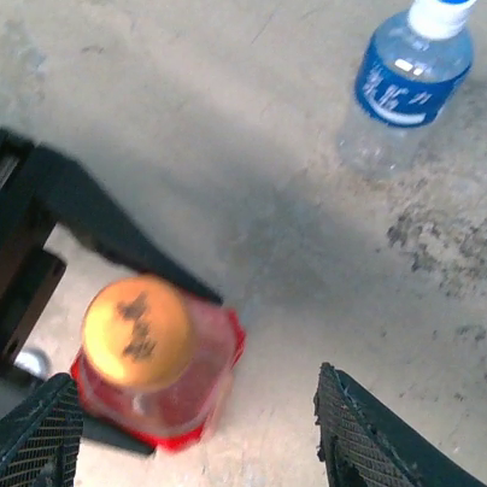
Q: Does shifting the gripper rightward move it toward the cap at (438, 15)? Reply YES or NO.
A: YES
Q: jaws right of the bottle at (416, 60)? Reply YES or NO.
A: NO
